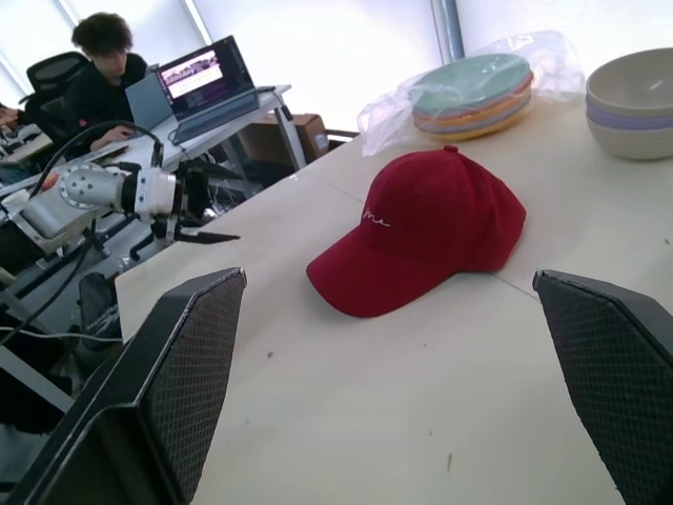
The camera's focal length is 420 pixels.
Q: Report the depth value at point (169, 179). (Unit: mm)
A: I'd estimate 468 millimetres.
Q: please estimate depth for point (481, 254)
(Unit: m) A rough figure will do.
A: It's 0.43 metres away.
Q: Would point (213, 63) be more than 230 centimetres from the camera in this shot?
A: nope
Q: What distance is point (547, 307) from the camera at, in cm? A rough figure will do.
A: The depth is 10 centimetres.
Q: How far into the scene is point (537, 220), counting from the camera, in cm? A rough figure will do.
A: Point (537, 220) sits about 47 centimetres away.
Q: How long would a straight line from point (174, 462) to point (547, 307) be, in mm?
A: My estimate is 85 millimetres.
